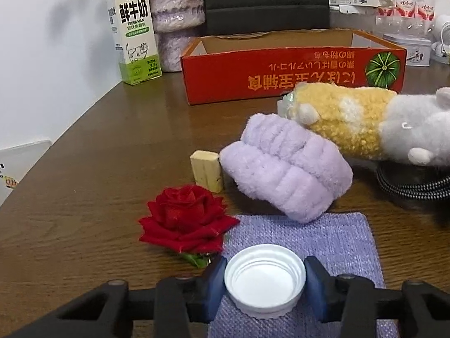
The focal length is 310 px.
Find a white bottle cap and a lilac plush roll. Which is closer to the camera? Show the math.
White bottle cap: at (265, 285), depth ≈ 14.1 cm
Lilac plush roll: at (289, 177), depth ≈ 18.4 cm
Depths: 14.1 < 18.4
Closer: white bottle cap
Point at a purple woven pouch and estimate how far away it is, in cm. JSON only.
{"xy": [309, 239], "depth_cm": 19.3}
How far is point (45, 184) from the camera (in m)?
0.28
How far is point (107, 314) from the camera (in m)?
0.07
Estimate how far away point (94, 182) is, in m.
0.27
